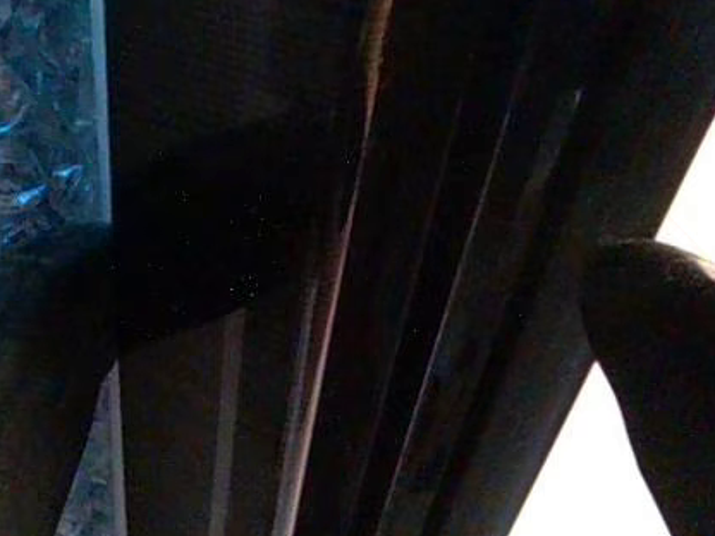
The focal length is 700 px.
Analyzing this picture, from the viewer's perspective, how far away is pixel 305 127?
76 mm

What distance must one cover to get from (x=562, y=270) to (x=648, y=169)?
0.062ft

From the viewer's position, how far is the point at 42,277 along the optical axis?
7.2 centimetres

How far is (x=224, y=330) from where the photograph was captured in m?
0.09

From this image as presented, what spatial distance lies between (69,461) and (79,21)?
0.05 metres

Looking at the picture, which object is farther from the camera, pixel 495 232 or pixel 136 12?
pixel 495 232

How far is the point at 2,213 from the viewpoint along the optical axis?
89mm

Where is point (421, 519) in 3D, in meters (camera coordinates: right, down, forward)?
(0.012, 0.050, 0.144)

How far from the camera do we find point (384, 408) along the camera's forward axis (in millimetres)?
122

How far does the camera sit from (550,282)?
0.11 meters

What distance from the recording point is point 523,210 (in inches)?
3.94

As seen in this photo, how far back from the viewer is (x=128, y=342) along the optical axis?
97 millimetres

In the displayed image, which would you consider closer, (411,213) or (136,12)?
(136,12)

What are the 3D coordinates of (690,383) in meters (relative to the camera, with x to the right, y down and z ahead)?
(0.036, 0.012, 0.081)

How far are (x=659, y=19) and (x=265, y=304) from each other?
61 millimetres

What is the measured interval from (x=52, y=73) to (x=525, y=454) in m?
0.10

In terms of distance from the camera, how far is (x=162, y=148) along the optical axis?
79mm

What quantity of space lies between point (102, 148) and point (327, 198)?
0.101ft

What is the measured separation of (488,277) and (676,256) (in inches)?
1.03

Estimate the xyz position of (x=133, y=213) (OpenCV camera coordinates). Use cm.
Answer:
(-2.8, -0.7, 8.4)

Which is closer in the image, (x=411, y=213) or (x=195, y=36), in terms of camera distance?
(x=195, y=36)
